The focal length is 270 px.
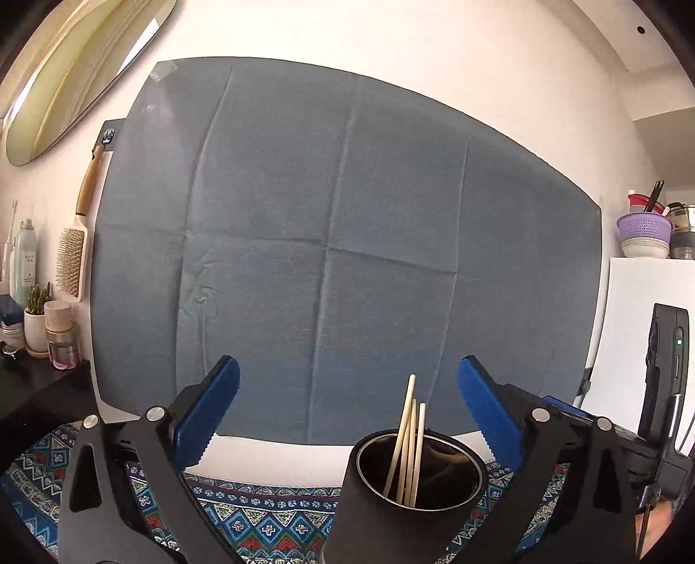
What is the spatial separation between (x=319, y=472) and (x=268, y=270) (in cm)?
30.8

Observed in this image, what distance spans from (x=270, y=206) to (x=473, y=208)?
32.3 centimetres

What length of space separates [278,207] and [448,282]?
0.902 feet

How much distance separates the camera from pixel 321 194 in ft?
1.142

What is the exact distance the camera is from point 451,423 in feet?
1.399

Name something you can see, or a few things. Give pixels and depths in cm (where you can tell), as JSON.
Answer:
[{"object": "small potted cactus", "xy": [37, 316]}, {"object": "oval mirror", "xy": [82, 73]}, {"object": "lilac colander", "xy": [644, 227]}, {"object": "creased grey-blue cloth", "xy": [347, 243], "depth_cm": 35.9}, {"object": "wooden-handled hairbrush", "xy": [75, 243]}]

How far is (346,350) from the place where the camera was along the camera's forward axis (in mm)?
369

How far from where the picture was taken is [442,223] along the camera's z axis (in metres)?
0.390

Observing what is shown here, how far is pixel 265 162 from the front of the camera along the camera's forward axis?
1.080ft

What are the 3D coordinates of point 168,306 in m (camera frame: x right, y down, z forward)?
(-0.251, 0.033, 0.315)

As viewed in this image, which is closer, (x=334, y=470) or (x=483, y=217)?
(x=334, y=470)

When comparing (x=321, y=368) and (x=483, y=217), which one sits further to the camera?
(x=483, y=217)

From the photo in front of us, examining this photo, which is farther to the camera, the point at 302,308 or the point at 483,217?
the point at 483,217

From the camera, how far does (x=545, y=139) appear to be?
44.0cm

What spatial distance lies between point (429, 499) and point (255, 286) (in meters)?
0.323

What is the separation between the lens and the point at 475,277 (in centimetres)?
40.9

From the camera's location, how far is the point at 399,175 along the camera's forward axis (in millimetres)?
371

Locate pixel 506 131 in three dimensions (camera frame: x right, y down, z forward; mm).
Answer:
(332, -315, 413)
